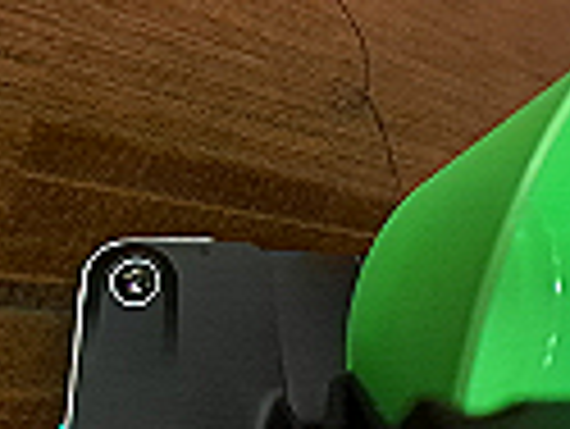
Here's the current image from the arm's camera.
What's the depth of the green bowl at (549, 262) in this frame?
0.174 m.
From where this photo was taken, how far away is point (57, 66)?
0.793 m.
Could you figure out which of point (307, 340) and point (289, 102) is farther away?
Point (289, 102).
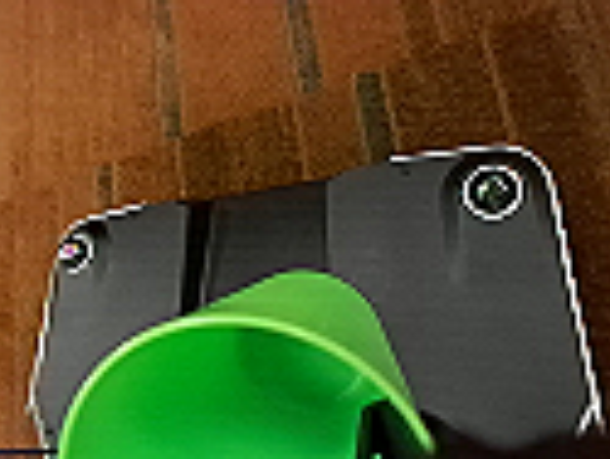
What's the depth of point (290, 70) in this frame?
0.856 m.
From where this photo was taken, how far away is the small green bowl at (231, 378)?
0.181 m.
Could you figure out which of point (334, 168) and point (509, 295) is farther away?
Point (334, 168).
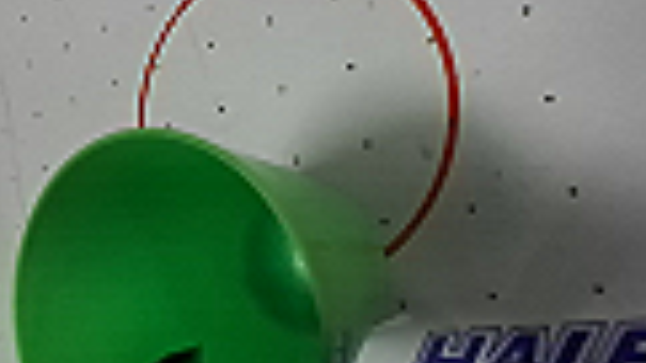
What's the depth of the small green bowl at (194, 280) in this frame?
0.151 m.
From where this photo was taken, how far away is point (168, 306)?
0.143 m.
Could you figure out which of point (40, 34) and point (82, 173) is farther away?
Point (40, 34).
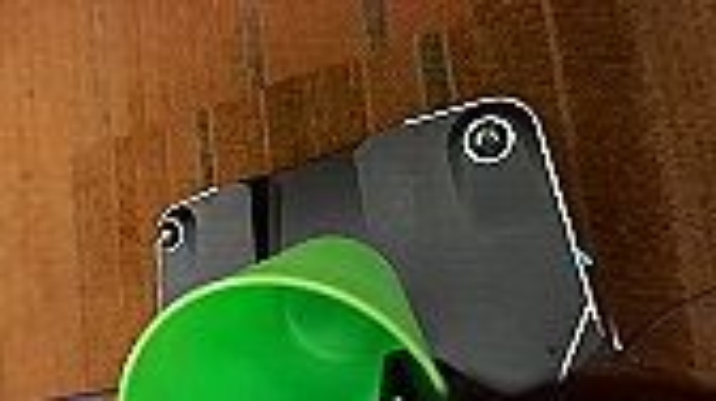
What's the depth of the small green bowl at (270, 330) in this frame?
0.182 m.
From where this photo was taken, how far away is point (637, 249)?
0.600 m.
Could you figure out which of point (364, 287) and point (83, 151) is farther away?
Point (83, 151).
